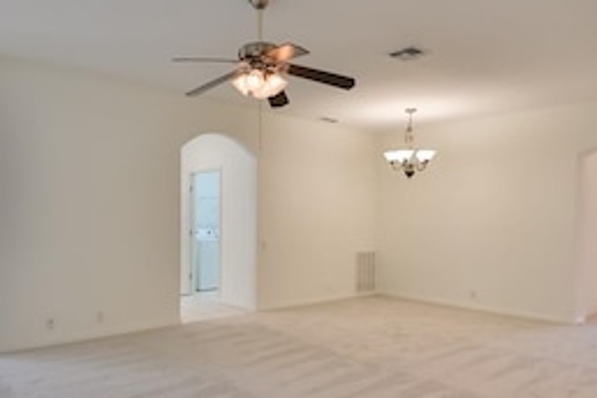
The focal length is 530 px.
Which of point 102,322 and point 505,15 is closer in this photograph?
point 505,15

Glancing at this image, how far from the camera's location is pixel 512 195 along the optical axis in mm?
7564

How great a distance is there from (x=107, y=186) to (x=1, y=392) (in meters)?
2.40

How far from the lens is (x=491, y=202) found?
776 cm

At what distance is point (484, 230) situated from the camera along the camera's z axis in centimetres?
780

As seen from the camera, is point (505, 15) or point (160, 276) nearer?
point (505, 15)

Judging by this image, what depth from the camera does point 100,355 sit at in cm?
476

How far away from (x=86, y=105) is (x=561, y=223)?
5880 millimetres

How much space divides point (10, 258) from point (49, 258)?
38 centimetres

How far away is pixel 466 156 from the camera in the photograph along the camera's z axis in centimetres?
799

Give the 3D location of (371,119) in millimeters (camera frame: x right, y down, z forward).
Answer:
(962, -1175, 7898)

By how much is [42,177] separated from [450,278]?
5.81 meters

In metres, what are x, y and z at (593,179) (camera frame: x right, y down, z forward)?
(3.91, -0.28, 7.80)

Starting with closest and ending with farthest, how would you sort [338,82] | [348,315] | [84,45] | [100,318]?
[338,82], [84,45], [100,318], [348,315]

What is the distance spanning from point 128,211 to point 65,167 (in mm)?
858

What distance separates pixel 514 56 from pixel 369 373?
9.92 ft

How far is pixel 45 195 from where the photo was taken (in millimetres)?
5009

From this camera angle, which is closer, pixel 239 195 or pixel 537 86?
pixel 537 86

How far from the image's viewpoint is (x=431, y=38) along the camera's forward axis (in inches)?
171

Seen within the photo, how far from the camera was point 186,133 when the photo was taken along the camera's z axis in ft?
20.6

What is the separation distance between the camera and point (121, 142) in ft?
18.5

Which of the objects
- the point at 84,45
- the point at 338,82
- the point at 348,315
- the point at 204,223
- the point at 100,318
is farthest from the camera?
the point at 204,223

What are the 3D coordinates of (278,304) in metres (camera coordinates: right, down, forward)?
(-0.37, 1.47, 7.53)
